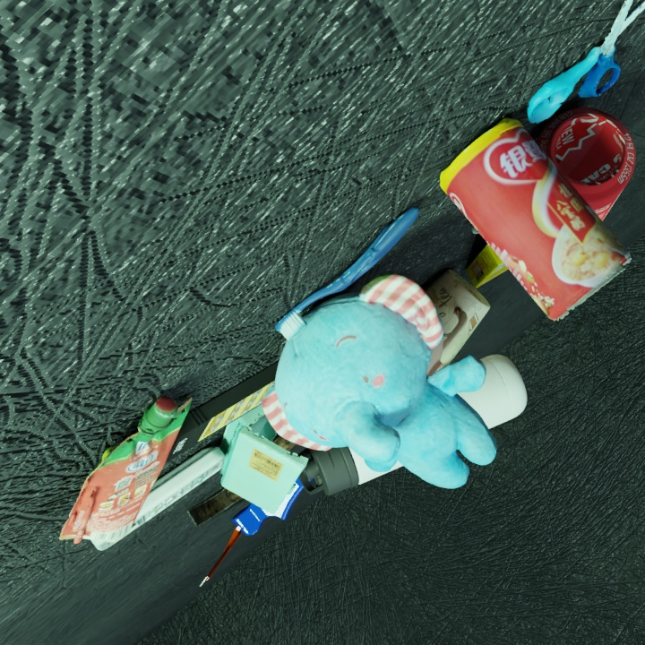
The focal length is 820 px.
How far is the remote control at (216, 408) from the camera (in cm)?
67.3
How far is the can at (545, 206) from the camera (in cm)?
53.6
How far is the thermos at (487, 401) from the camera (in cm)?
82.6
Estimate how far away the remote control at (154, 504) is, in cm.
75.4
